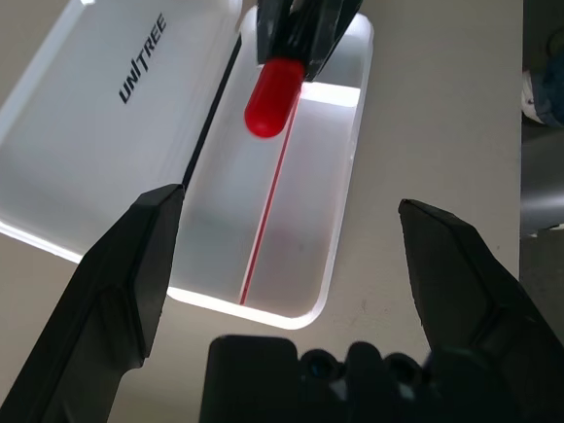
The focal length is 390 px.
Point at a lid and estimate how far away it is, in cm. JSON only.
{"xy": [98, 125], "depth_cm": 16.7}
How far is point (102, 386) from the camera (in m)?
0.076
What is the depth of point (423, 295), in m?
0.102
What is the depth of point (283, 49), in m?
0.170
